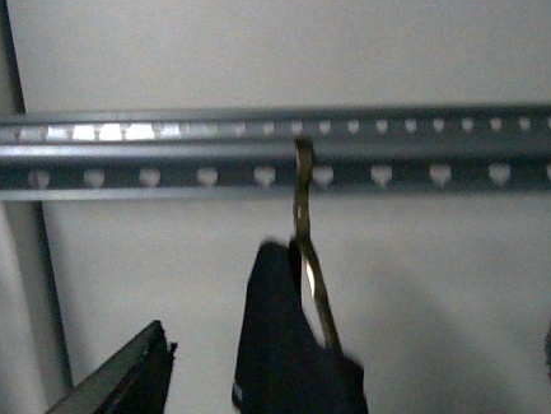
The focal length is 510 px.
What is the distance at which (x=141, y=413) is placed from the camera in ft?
0.281

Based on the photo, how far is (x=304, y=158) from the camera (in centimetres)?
45.2

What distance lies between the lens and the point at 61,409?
75 mm

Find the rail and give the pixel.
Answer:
(276, 164)

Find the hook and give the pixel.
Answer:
(306, 224)

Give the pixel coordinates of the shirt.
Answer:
(297,401)

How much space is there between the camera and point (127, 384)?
0.265 ft

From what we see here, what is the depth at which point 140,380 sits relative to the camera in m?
0.084
